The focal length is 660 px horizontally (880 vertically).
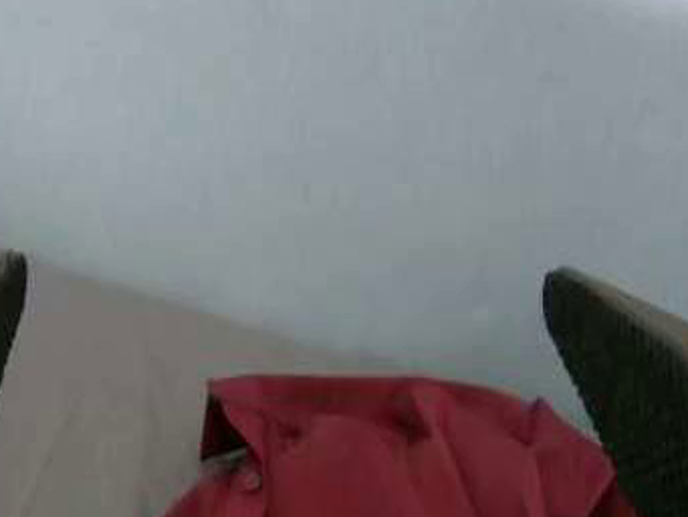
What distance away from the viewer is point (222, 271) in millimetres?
668

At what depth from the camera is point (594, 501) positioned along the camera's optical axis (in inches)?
18.68

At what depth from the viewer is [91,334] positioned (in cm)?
53.6

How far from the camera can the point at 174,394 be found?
20.29 inches

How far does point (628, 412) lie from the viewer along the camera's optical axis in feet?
0.365

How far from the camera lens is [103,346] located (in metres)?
0.529

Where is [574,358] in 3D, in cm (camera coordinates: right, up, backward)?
(4.0, -1.4, -12.6)

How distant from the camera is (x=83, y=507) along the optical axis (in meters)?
0.399

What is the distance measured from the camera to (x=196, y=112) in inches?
24.60

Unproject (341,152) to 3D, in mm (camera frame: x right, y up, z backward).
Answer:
(-5, 77, -646)

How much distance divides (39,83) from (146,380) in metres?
0.257

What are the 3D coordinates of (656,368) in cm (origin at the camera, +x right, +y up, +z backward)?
(4.5, -1.2, -10.5)

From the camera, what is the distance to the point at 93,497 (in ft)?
1.337

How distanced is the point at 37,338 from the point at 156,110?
207mm
